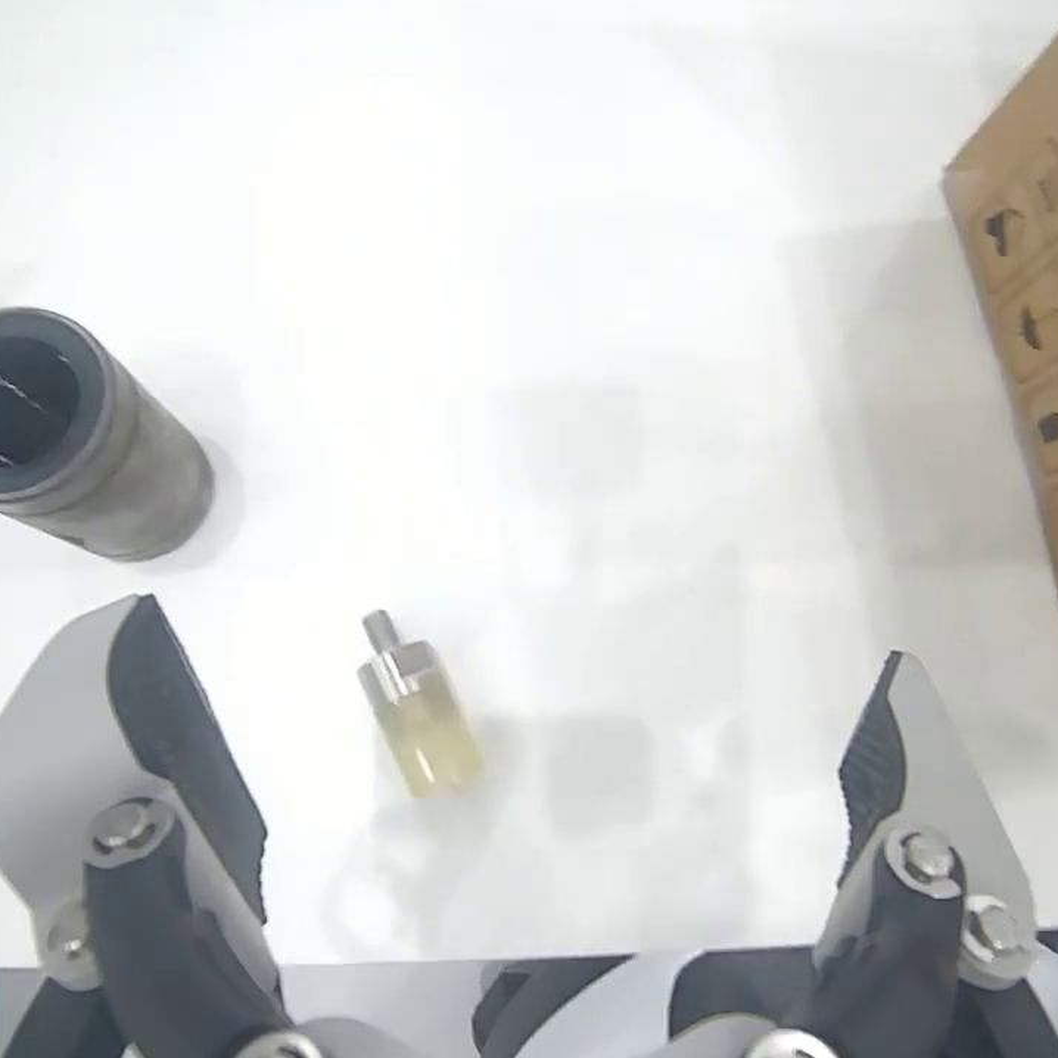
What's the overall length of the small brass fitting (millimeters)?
62 mm.
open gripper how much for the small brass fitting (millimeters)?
25 mm.
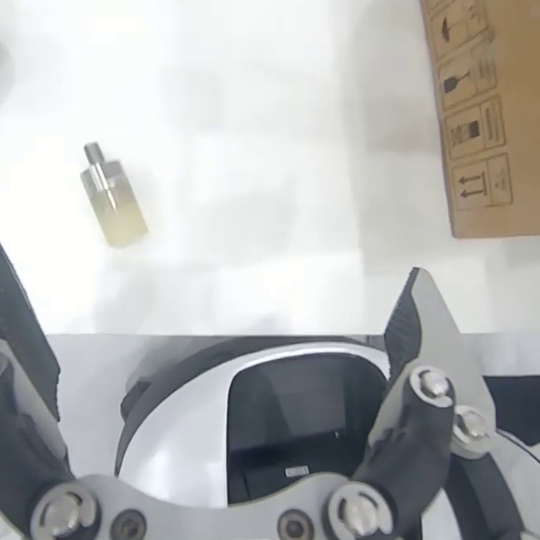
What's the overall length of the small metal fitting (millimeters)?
62 mm.
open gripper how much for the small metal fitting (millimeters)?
24 mm.
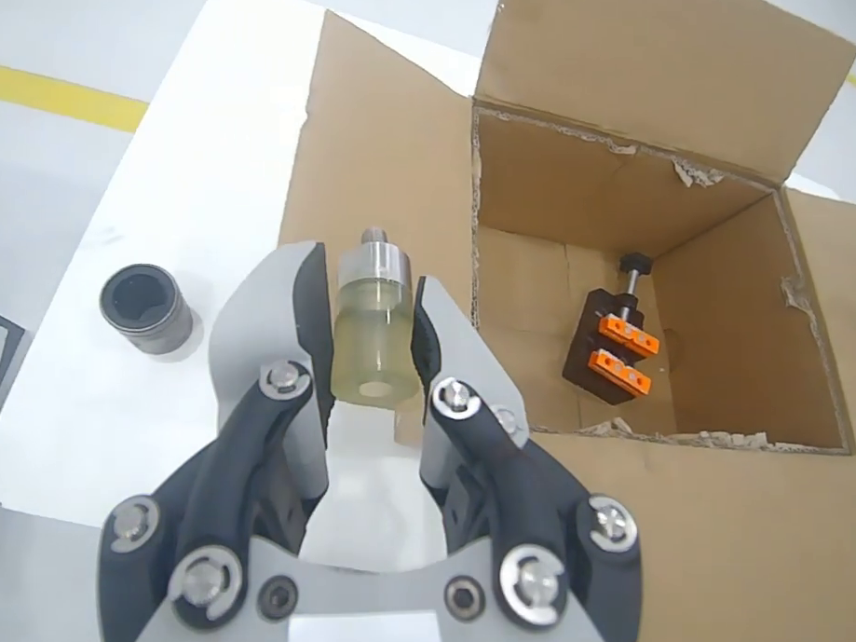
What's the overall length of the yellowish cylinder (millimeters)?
52 mm.
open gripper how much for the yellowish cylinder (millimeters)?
22 mm.
